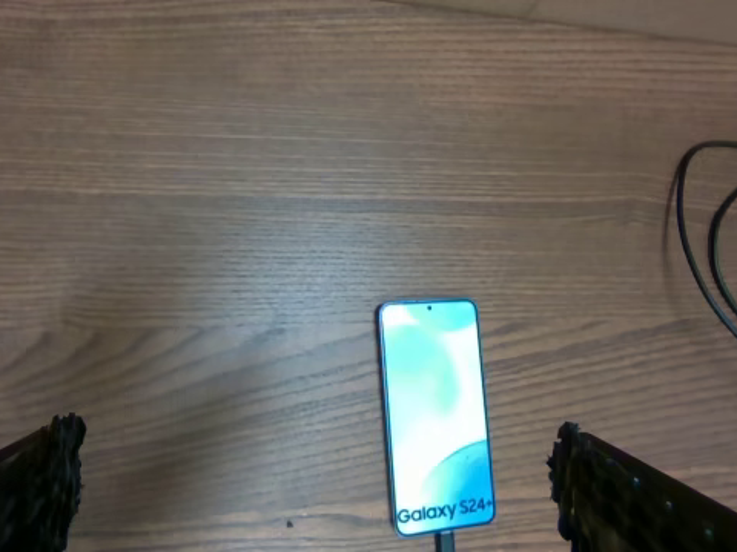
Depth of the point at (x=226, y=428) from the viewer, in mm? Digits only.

317

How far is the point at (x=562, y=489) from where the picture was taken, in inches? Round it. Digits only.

4

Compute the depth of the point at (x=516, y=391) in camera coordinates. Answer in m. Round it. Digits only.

0.38

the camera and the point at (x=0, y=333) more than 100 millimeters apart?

Yes.

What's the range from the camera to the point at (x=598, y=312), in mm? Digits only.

415

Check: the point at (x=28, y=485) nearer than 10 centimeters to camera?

Yes.

